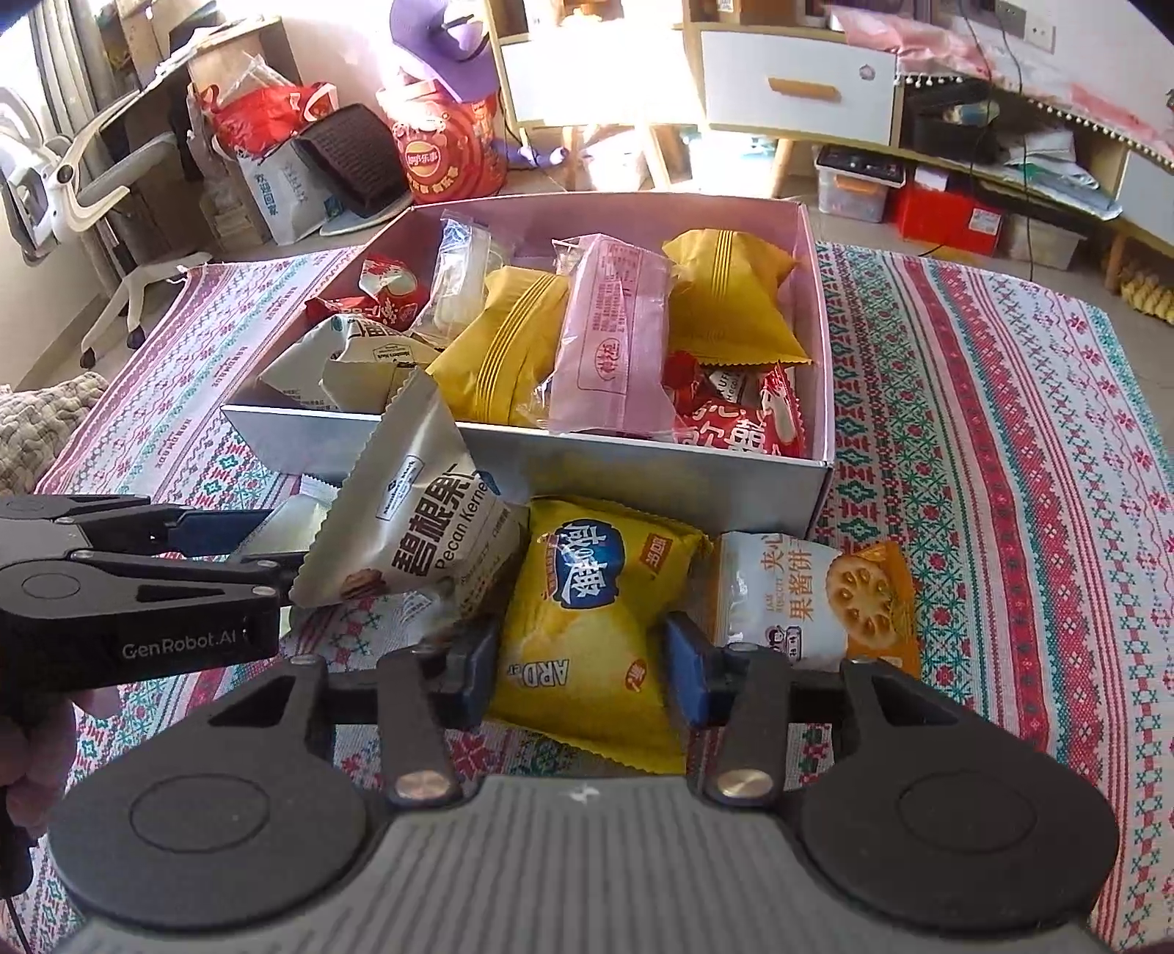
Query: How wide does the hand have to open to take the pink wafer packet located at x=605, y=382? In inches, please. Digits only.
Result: 1.3
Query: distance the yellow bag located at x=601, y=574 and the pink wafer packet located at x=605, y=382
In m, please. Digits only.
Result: 0.059
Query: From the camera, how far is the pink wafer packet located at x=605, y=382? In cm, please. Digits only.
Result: 16.4
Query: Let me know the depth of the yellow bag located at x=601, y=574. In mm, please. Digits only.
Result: 147
